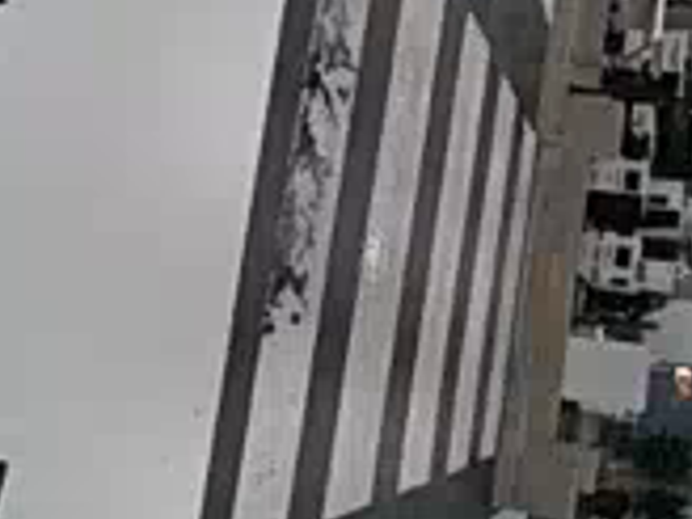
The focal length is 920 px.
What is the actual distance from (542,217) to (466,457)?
7.267 feet

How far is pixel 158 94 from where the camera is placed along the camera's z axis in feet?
1.788

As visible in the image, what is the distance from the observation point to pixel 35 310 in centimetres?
46.4

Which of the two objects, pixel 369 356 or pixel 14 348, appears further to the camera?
pixel 369 356

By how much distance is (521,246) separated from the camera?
6.369 m

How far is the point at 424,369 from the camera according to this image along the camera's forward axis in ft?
13.951

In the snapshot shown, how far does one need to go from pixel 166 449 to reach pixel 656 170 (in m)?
9.858

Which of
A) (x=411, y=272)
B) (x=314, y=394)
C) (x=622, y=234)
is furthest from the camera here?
(x=622, y=234)

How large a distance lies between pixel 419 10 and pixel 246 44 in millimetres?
3041

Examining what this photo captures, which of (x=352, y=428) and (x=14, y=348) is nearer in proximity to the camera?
(x=14, y=348)

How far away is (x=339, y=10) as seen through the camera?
2776 millimetres

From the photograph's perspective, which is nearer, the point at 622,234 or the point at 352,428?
the point at 352,428

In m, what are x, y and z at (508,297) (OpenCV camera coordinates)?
(1.069, 0.248, 6.122)

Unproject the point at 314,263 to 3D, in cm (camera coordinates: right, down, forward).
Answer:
(-10.1, 1.1, 285.1)

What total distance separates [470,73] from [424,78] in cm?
83.8

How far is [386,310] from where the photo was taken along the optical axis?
3619 millimetres

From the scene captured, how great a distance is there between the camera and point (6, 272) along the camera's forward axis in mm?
440

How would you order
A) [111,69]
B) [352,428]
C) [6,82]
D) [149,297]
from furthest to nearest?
[352,428] → [149,297] → [111,69] → [6,82]

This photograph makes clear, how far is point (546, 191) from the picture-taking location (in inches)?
270.11

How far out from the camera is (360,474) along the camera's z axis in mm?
3557

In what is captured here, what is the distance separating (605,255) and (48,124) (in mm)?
8980

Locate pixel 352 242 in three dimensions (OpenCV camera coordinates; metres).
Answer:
(0.018, -0.060, 3.136)

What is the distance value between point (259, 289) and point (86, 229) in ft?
6.579
